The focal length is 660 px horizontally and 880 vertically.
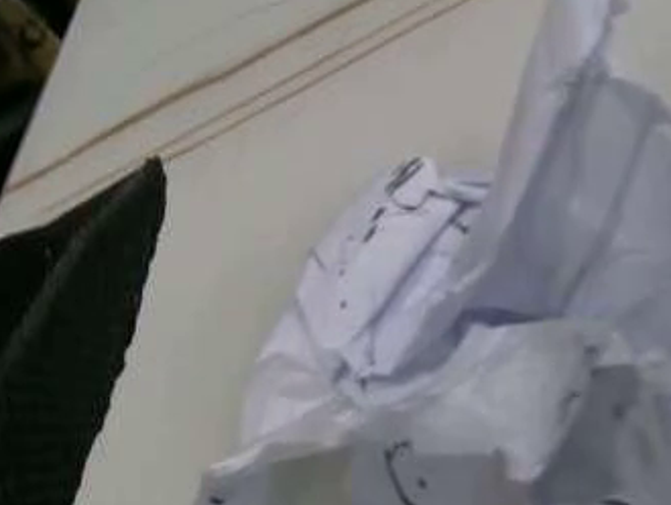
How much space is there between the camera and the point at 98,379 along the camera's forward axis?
97 millimetres

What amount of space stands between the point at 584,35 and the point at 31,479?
0.105m

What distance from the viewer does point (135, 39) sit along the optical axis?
0.376 metres

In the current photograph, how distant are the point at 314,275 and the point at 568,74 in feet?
0.347

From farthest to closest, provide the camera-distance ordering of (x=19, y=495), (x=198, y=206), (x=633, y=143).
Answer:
(x=198, y=206), (x=633, y=143), (x=19, y=495)

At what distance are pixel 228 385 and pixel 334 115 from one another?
3.69 inches

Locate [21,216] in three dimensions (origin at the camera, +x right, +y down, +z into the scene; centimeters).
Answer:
(-15.7, -1.4, 33.8)

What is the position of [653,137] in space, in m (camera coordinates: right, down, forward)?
(0.059, -0.016, 0.117)

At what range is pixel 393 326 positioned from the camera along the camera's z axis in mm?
181

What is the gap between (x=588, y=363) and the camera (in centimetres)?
12.1

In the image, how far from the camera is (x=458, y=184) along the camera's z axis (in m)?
0.197

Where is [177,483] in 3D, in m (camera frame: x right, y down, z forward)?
(-0.051, 0.056, 0.226)

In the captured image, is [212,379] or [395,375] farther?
[212,379]

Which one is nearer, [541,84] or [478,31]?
[541,84]

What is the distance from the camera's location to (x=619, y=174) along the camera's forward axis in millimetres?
122

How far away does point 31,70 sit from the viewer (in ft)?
6.229

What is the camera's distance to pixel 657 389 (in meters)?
0.115

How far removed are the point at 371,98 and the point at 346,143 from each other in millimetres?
18

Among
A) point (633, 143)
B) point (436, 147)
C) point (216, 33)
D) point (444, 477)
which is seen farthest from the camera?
point (216, 33)

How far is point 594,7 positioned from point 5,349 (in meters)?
0.105

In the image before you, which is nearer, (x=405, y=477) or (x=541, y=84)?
(x=541, y=84)

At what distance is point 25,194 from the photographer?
13.78 inches

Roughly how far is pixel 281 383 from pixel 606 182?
0.104 meters
